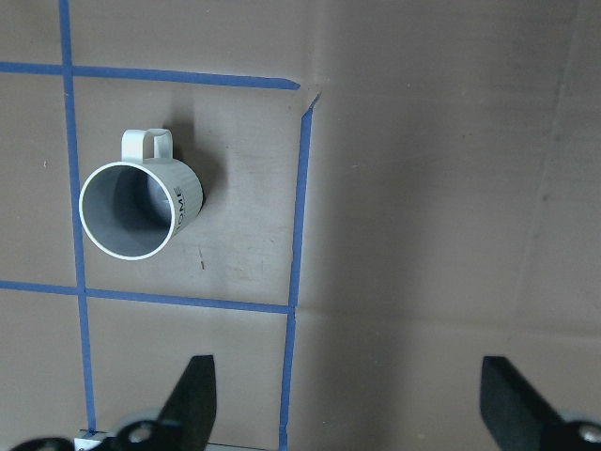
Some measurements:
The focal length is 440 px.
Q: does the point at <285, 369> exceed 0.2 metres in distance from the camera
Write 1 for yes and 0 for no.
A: 1
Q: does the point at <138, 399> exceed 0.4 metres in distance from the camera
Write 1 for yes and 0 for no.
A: 1
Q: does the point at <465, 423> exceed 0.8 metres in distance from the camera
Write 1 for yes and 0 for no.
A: 0
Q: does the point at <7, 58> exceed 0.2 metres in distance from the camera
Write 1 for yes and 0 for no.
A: 1
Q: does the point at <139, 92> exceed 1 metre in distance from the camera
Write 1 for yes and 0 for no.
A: 0
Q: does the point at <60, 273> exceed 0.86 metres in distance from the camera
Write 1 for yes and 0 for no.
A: 0
